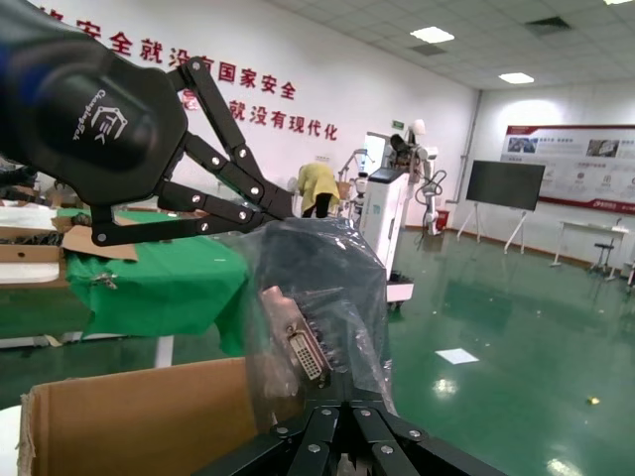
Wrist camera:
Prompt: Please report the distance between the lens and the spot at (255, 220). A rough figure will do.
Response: 23 cm

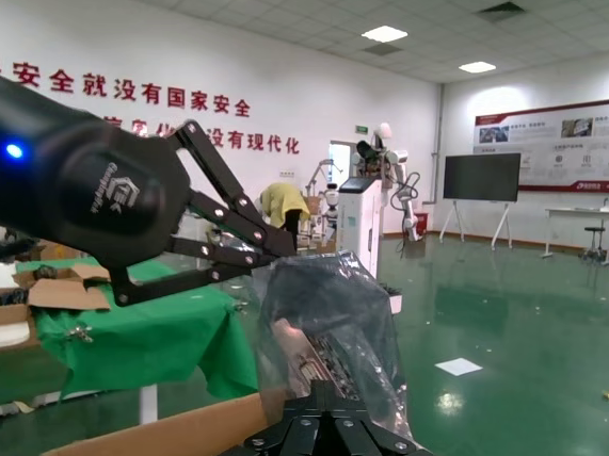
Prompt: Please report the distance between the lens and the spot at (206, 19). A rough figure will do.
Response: 644 cm

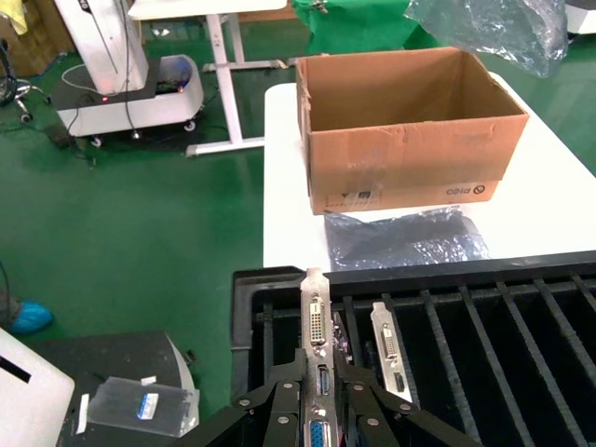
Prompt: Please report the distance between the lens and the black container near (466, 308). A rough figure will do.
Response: 36 cm

